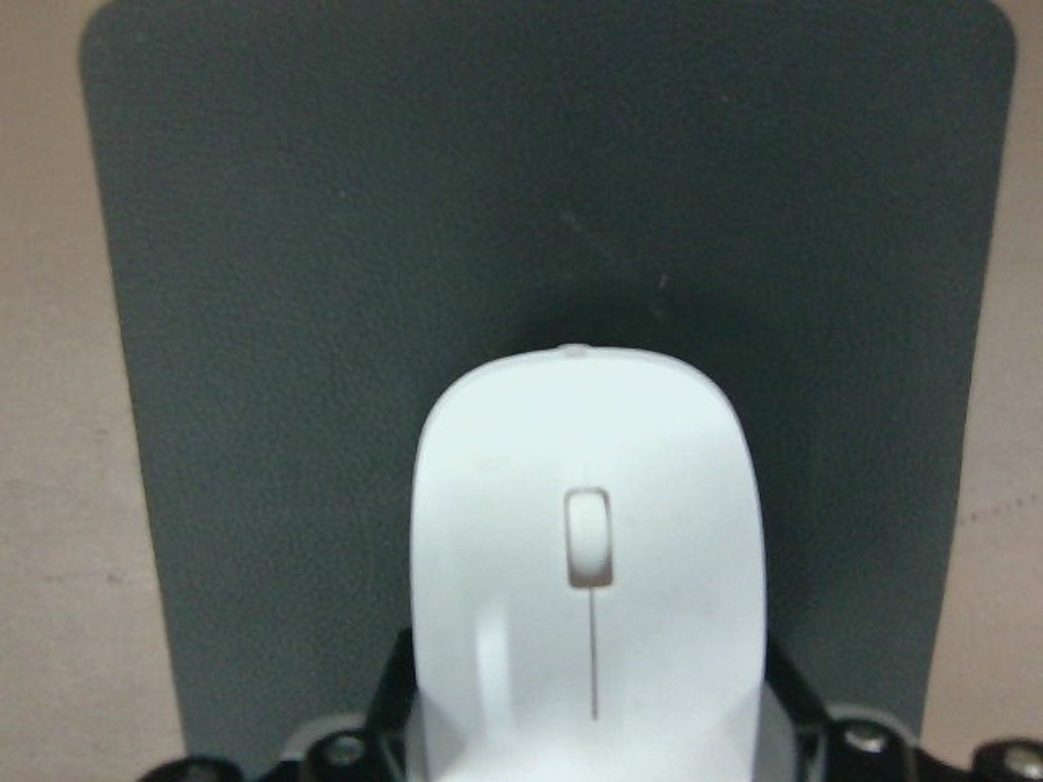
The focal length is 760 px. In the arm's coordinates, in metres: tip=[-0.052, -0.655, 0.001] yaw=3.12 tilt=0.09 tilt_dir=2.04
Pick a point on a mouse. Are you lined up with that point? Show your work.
Mouse: pixel (589, 536)
Where the gripper would land: (580, 663)
Offset right in the image ≈ -0.002 m
Offset up in the image ≈ 0.041 m
Image right, in the arm's axes = (cos(yaw), sin(yaw)) = (cos(3.12), sin(3.12)) = (-1.000, 0.022)
Image up, in the arm's axes = (-sin(yaw), cos(yaw)) = (-0.022, -1.000)
Move = offset right × image right + offset up × image up = -0.002 × (-1.000, 0.022) + 0.041 × (-0.022, -1.000) = (0.001, -0.041) m
Target = tip + move = (-0.052, -0.655) + (0.001, -0.041) = (-0.051, -0.696) m
Distance to move = √(0.001² + (-0.041)²) = 0.041 m
Lined up (within 0.02 m)? 0.041 ≥ 0.02, so no
